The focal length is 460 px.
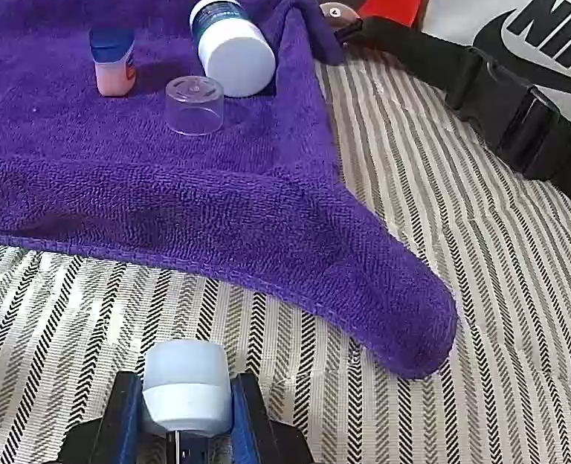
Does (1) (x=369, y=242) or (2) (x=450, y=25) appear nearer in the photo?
(1) (x=369, y=242)

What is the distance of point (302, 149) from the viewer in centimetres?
15.2

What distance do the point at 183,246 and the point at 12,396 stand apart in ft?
0.231

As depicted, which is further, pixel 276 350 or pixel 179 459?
pixel 276 350

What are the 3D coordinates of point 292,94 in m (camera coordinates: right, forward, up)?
(0.005, 0.190, 0.059)

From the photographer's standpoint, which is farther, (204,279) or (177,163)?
(177,163)

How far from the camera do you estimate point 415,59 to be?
293mm

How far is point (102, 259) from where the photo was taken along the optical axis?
147mm

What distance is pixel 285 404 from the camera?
0.403ft

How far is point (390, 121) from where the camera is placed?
249 millimetres

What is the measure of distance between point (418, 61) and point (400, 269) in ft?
0.711

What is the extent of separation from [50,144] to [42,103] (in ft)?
0.137

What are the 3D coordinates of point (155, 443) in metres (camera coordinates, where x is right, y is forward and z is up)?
(-0.033, 0.108, -0.056)

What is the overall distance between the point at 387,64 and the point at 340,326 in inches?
9.03

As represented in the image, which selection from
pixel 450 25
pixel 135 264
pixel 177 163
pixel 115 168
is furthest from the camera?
pixel 450 25

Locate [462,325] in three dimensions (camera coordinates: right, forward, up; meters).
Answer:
(0.065, 0.155, -0.032)

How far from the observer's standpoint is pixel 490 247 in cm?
18.7

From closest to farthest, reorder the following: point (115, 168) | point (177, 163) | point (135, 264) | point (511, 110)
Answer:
point (115, 168), point (135, 264), point (177, 163), point (511, 110)

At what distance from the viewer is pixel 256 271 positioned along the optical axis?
0.469 feet

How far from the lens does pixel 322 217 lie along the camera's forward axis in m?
0.130

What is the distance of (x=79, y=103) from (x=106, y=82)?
0.059 feet

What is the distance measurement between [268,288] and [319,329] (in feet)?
0.069

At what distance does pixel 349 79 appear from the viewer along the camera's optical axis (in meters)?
0.278
